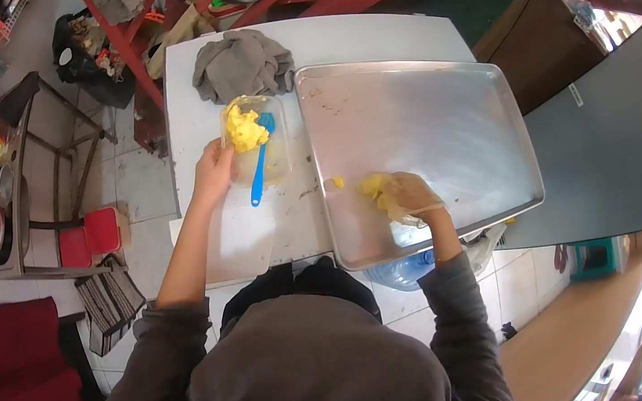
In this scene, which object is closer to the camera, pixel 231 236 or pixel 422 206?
pixel 422 206

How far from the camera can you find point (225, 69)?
1.442ft

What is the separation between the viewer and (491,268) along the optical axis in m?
1.41

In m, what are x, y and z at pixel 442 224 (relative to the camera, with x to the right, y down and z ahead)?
(0.183, 0.036, 0.387)

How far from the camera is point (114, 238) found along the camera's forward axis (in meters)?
1.00

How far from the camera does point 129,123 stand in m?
1.23

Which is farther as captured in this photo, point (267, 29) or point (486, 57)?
point (486, 57)

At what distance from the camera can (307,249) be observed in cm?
47.5

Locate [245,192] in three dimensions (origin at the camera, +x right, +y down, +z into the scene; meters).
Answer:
(-0.130, -0.014, 0.466)

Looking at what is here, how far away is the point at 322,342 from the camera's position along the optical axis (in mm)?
224

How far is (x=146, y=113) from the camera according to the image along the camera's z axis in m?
1.10

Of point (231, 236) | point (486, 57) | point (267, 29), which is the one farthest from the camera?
point (486, 57)

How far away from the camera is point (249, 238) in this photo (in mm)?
459

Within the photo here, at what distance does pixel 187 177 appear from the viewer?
0.46 meters

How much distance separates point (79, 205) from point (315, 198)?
4.870 feet

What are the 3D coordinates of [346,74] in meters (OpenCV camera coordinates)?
(0.057, -0.265, 0.539)

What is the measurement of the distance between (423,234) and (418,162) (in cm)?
15.9

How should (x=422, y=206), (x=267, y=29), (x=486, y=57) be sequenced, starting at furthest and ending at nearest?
(x=486, y=57)
(x=267, y=29)
(x=422, y=206)

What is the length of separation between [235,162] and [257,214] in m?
0.10

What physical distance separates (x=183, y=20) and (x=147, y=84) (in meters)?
0.27

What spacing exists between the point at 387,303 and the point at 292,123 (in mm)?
1118

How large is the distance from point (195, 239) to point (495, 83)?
80.6 cm

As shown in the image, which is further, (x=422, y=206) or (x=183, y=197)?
(x=183, y=197)
